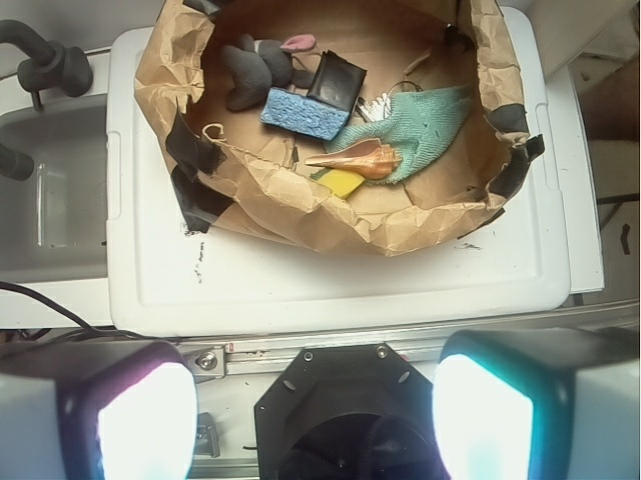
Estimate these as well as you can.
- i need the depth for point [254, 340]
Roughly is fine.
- Approximately 28 centimetres.
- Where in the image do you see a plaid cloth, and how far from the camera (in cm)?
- This photo doesn't show any plaid cloth.
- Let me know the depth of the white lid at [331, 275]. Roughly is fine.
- The white lid at [331, 275] sits about 28 centimetres away.
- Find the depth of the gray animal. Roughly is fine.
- I'd estimate 25 centimetres.
